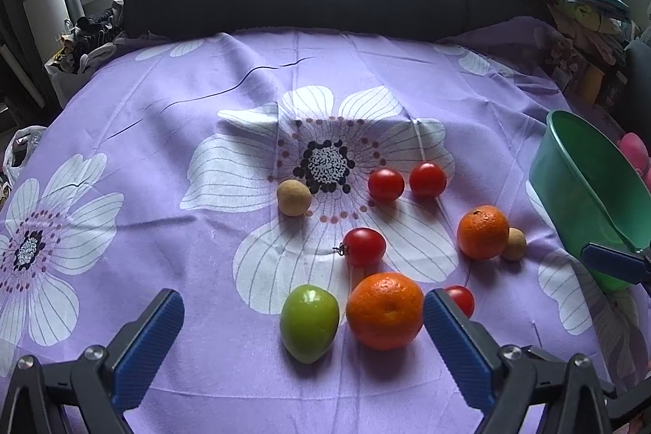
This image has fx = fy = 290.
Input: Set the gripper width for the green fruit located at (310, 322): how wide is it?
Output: I'd estimate 0.032 metres.
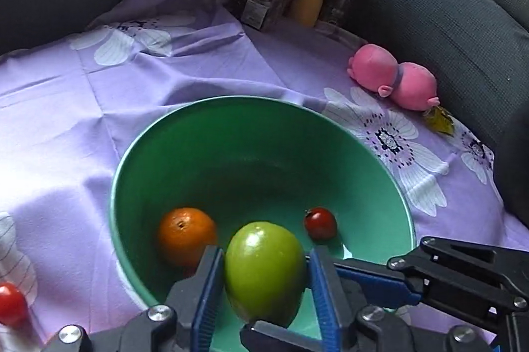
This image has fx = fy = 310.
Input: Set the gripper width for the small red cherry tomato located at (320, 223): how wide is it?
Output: I'd estimate 0.028 metres.
